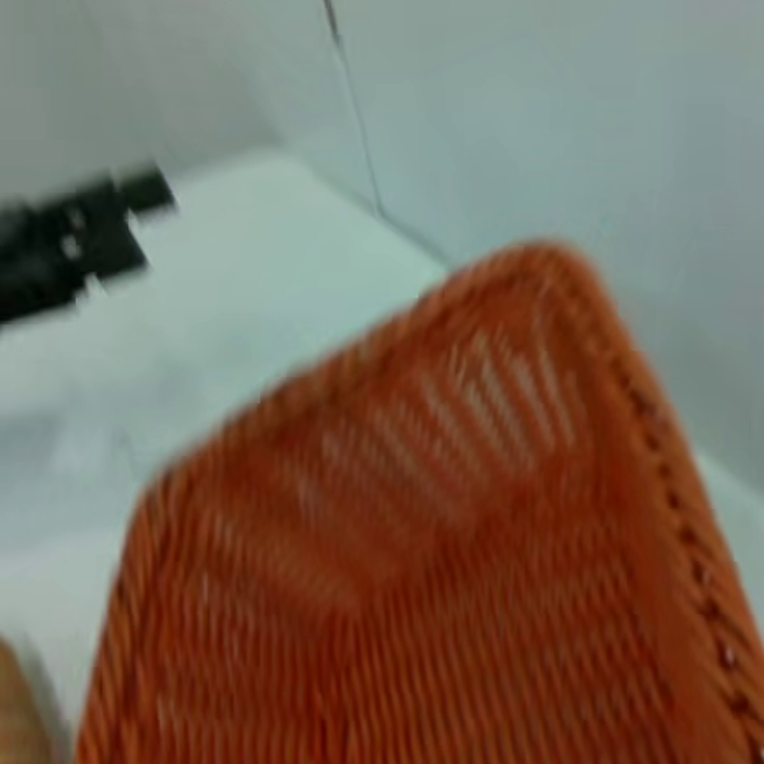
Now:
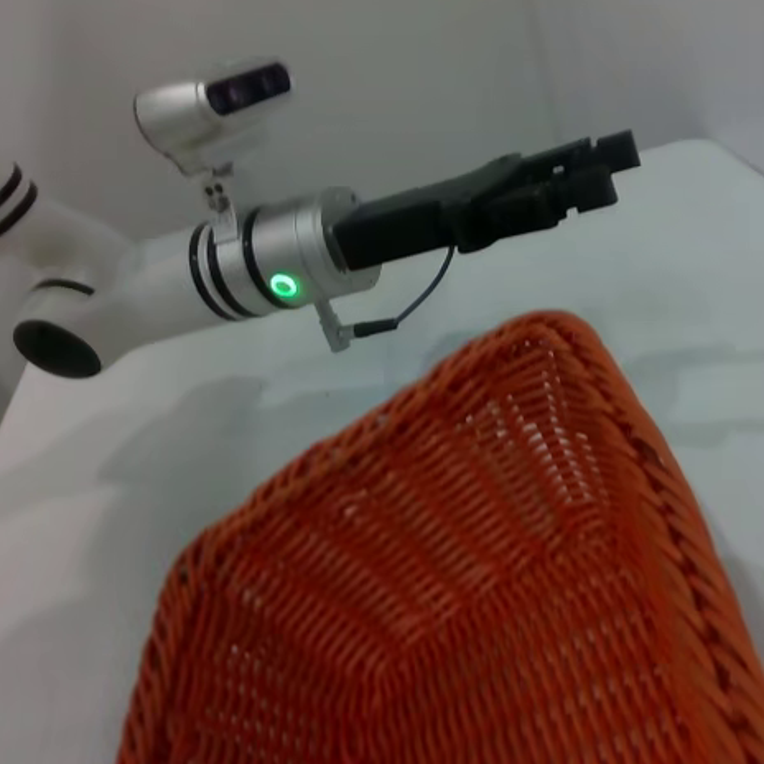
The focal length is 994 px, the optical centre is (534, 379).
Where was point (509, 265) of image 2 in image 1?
[58, 314]
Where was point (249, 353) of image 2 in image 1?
out of view
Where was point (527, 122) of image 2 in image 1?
[84, 126]
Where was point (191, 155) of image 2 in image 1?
out of view
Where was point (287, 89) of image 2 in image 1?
out of view
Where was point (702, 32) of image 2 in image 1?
[253, 32]
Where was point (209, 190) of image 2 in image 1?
out of view
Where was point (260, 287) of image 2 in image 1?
out of view
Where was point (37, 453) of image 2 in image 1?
out of view
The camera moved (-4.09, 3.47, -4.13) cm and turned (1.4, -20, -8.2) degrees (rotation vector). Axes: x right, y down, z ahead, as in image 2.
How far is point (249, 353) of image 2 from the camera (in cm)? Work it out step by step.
In image 1: out of view, so can't triangulate
Depth ≈ 72.5 cm
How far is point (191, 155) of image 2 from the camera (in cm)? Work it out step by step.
In image 1: out of view, so can't triangulate
Depth ≈ 49.8 cm
